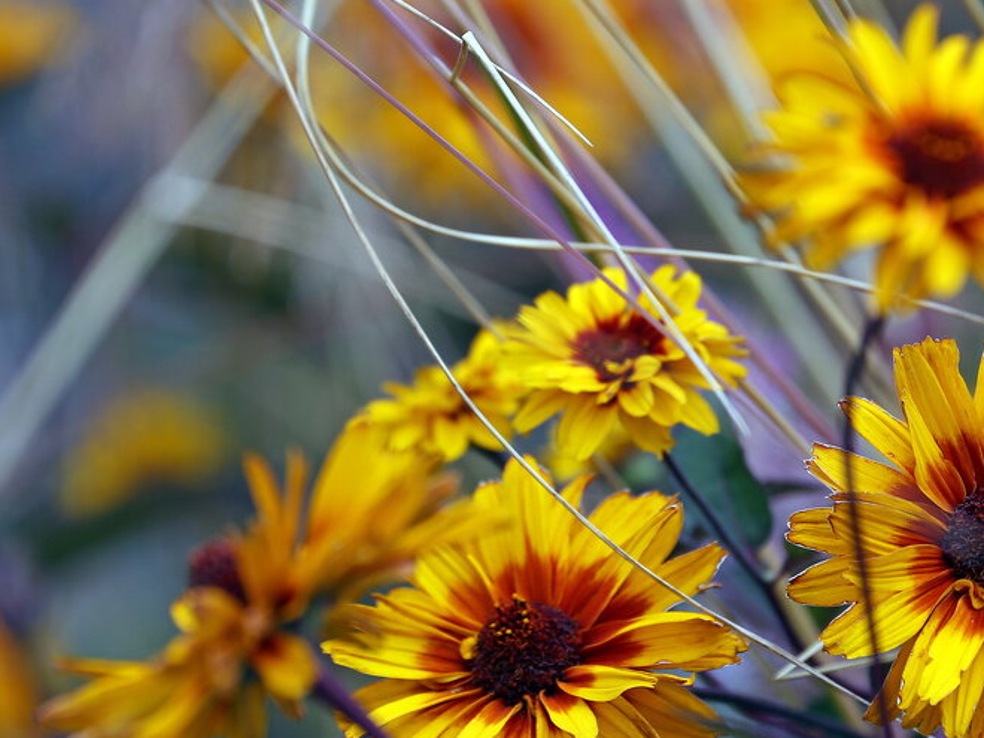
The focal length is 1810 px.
What's the depth to the flower stem located at (734,549)?
roughly 29.5 centimeters

